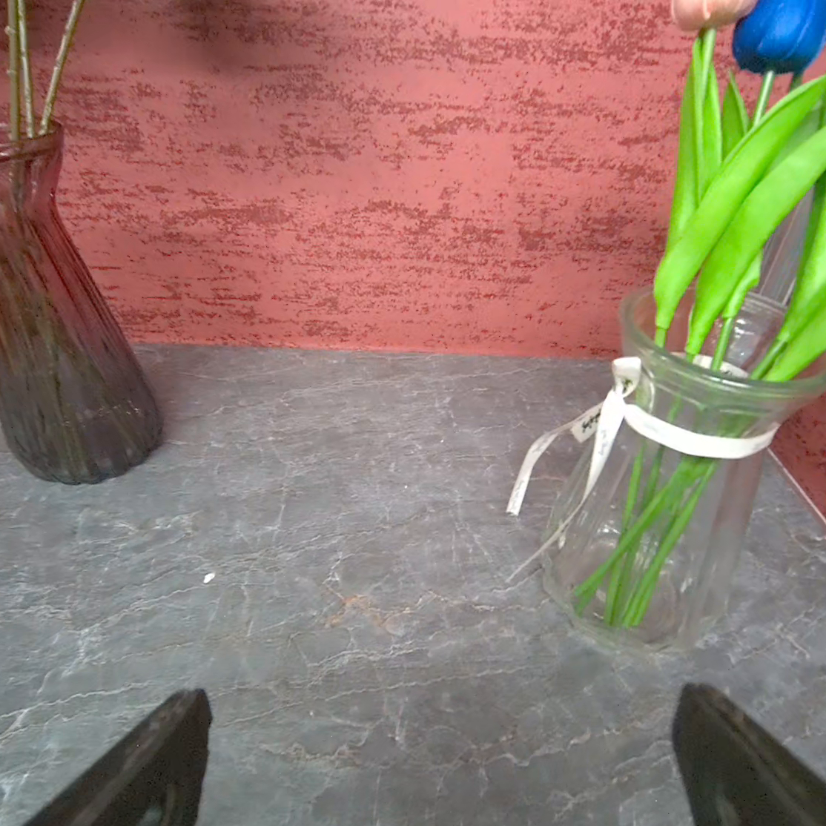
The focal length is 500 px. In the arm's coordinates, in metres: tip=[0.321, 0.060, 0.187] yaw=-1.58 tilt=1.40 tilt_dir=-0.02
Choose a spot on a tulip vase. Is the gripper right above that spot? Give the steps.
Tulip vase: at (657, 502)
Spot straight below the gripper: below the picture
Gap right in the picture ≈ 0.109 m
Gap up in the picture ≈ 0.131 m
Picture right, in the arm's axes = (cos(yaw), sin(yaw)) = (cos(-1.58), sin(-1.58)) = (-0.009, -1.000)
Picture up, in the arm's axes = (-sin(yaw), cos(yaw)) = (1.000, -0.009)
Move = gap right × picture right + gap up × picture up = 0.109 × (-0.009, -1.000) + 0.131 × (1.000, -0.009) = (0.130, -0.110) m
Goal = tip + move = (0.321, 0.060) + (0.130, -0.110) = (0.451, -0.050) m
Distance to move = √(0.130² + (-0.110)²) = 0.170 m
Lined up (within 0.02 m)? 0.170 ≥ 0.02, so no
